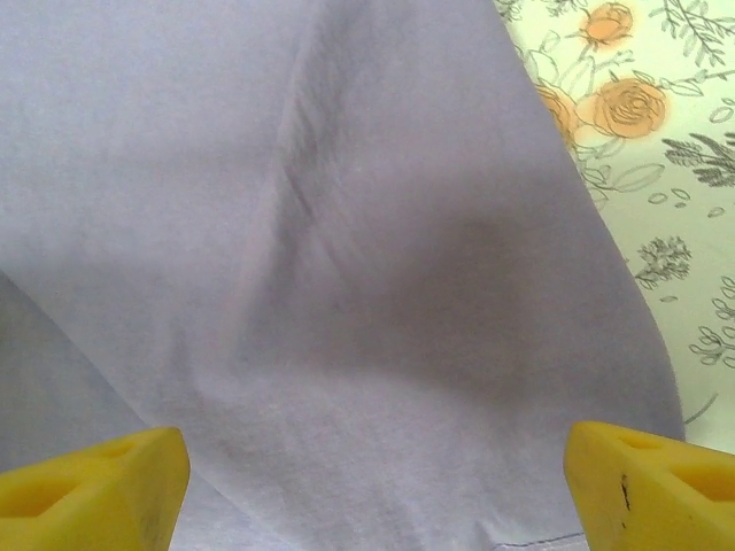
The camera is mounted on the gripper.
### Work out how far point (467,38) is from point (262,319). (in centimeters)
15.6 centimeters

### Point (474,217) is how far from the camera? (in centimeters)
18.9 centimeters

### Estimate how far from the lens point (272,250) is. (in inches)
8.0 inches

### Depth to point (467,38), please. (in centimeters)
20.1 centimeters

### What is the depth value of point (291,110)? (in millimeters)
212 millimeters

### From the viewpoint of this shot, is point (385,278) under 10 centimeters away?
no

